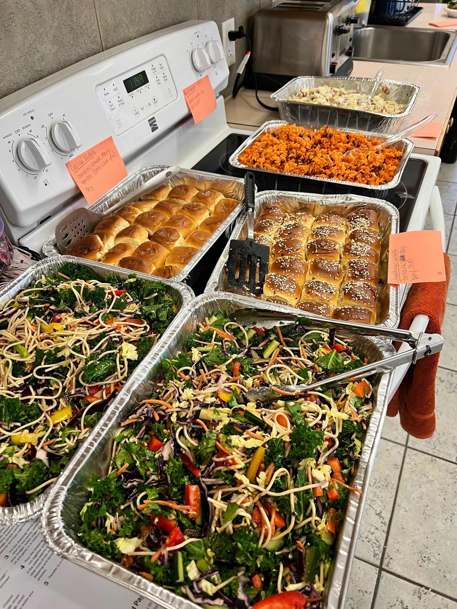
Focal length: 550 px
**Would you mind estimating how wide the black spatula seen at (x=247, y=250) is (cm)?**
6.6

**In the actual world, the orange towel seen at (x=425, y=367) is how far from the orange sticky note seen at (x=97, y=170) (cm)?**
65.3

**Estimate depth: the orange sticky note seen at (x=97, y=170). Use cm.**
97.0

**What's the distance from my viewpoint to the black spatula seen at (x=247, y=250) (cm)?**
90.1

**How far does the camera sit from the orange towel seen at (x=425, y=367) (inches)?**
35.9

